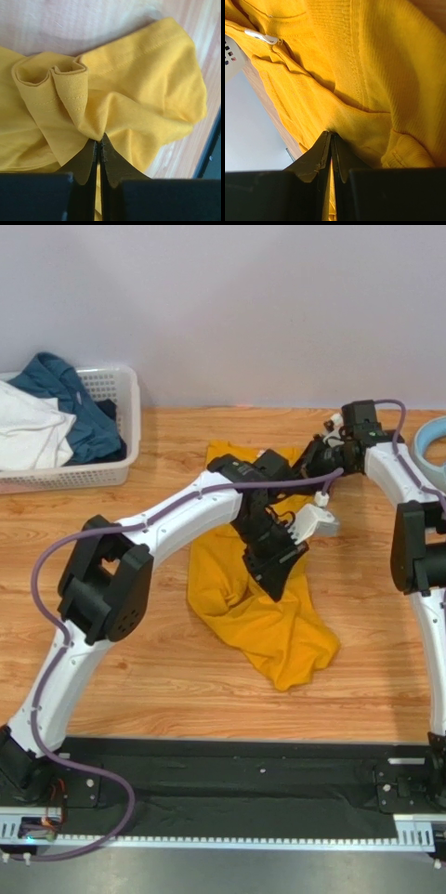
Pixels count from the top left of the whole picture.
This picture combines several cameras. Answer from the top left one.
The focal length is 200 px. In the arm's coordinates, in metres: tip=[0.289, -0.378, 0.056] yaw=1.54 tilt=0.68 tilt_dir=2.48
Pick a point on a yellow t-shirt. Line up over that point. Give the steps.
Yellow t-shirt: at (141, 83)
Where the gripper would land: (81, 119)
Error right in the image ≈ 0.053 m
Error up in the image ≈ 0.033 m
Image right, in the arm's axes = (cos(yaw), sin(yaw)) = (cos(1.54), sin(1.54)) = (0.031, 1.000)
Image up, in the arm's axes = (-sin(yaw), cos(yaw)) = (-1.000, 0.031)
Move = error right · image right + error up · image up = 0.053 · (0.031, 1.000) + 0.033 · (-1.000, 0.031) = (-0.031, 0.054) m
Target = tip + move = (0.289, -0.378) + (-0.031, 0.054) = (0.258, -0.324) m
Distance to move = √((-0.031)² + 0.054²) = 0.062 m
Already lined up (within 0.02 m)? 0.062 ≥ 0.02, so no
